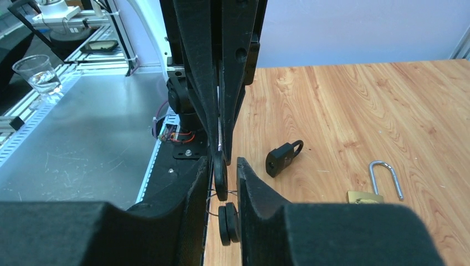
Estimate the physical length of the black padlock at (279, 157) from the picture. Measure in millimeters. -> Approx. 88 millimeters
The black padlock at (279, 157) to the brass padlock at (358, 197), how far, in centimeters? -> Approx. 14.5 centimeters
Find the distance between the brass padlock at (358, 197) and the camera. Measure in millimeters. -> Approx. 396 millimeters
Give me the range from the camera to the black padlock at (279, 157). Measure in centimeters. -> Approx. 41.7 centimeters
